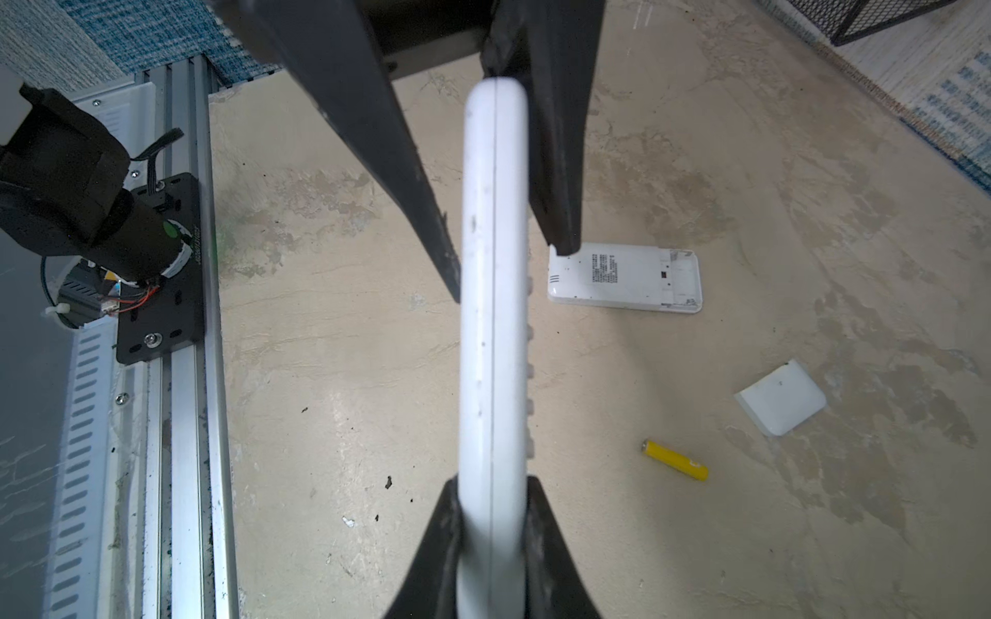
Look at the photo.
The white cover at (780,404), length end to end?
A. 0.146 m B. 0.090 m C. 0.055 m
C
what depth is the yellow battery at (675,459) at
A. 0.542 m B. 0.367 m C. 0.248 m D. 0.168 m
C
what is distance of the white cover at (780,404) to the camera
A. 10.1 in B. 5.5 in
A
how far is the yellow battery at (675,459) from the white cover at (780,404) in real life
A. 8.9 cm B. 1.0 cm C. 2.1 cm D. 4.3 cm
A
